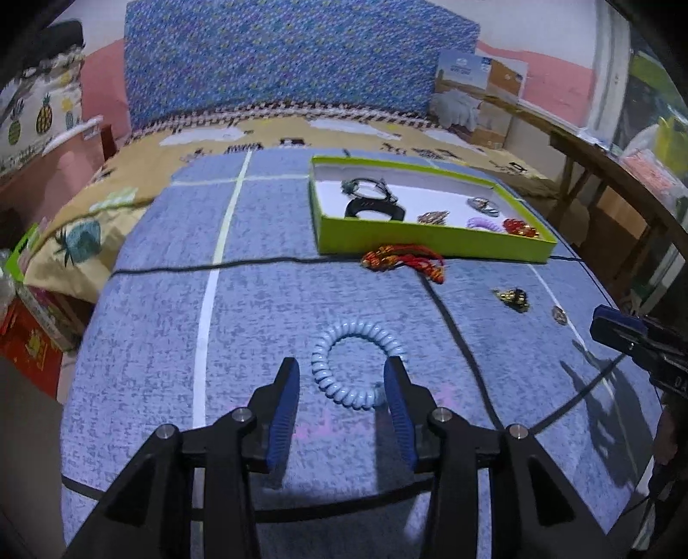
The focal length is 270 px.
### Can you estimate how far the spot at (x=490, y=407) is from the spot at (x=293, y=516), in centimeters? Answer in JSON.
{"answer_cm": 12.1}

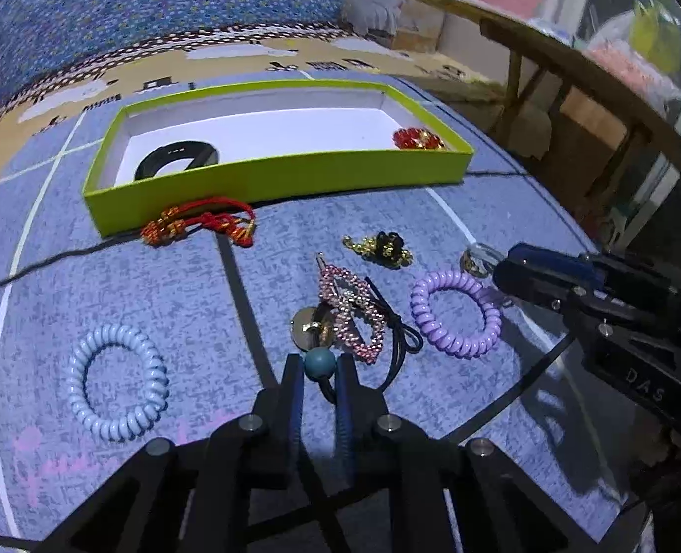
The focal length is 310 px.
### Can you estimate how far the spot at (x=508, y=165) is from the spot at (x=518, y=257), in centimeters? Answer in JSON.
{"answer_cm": 21.0}

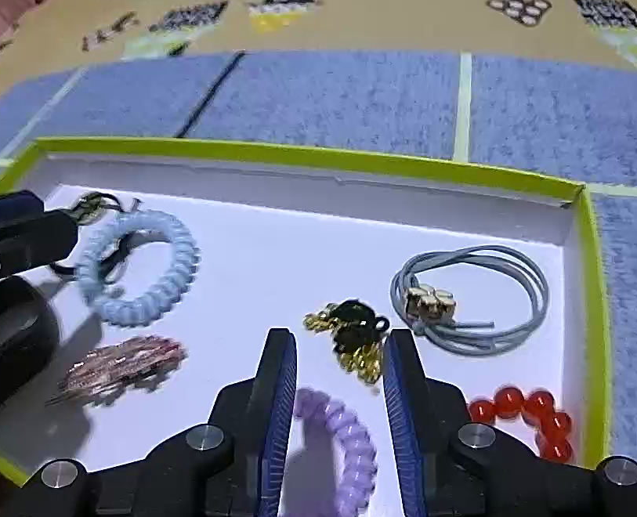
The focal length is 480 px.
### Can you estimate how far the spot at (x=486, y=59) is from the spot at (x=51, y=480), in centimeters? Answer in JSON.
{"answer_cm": 29.9}

